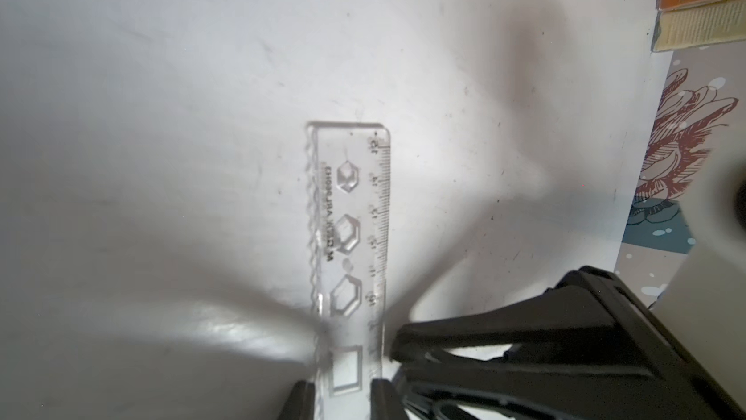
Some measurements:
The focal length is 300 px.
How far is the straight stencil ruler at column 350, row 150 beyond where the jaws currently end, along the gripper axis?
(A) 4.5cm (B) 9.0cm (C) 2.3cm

C

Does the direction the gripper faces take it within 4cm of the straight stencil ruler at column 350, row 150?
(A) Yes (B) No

B

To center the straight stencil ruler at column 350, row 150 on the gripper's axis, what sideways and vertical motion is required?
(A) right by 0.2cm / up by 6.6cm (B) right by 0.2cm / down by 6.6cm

A

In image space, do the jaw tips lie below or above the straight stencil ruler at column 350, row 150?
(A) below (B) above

A

